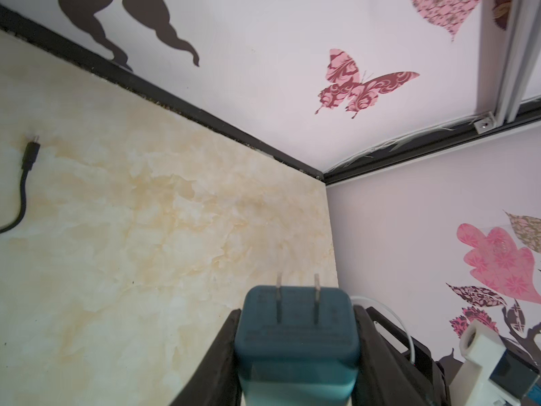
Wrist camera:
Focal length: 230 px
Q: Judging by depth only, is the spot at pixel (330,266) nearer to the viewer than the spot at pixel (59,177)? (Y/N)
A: N
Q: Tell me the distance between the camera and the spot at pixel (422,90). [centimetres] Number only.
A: 39.7
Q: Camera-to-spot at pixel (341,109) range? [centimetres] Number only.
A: 44.5
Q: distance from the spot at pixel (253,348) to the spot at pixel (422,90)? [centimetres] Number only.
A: 50.1
